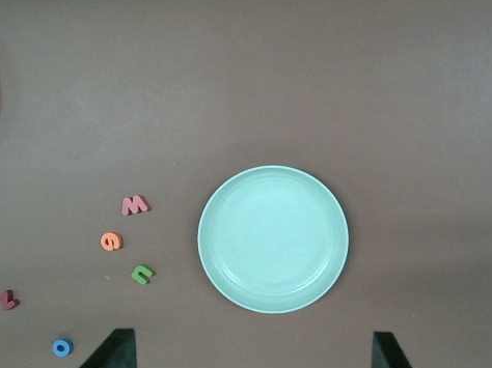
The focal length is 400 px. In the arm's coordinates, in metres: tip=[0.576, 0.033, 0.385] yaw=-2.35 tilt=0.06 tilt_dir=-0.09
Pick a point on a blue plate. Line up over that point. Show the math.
Blue plate: pixel (273, 228)
Where the gripper would land: (283, 218)
Offset right in the image: about -0.014 m
Offset up in the image: about -0.014 m
Image right, in the arm's axes = (cos(yaw), sin(yaw)) = (cos(-2.35), sin(-2.35)) = (-0.703, -0.711)
Image up, in the arm's axes = (-sin(yaw), cos(yaw)) = (0.711, -0.703)
Move = offset right * image right + offset up * image up = -0.014 * (-0.703, -0.711) + (-0.014) * (0.711, -0.703) = (0.000, 0.020) m
New position = tip + move = (0.576, 0.033) + (0.000, 0.020) = (0.576, 0.053) m
Distance to move = sqrt(0.000^2 + 0.020^2) = 0.02000 m
Lined up before the move (within 0.02 m)? 0.02000 >= 0.02, so no
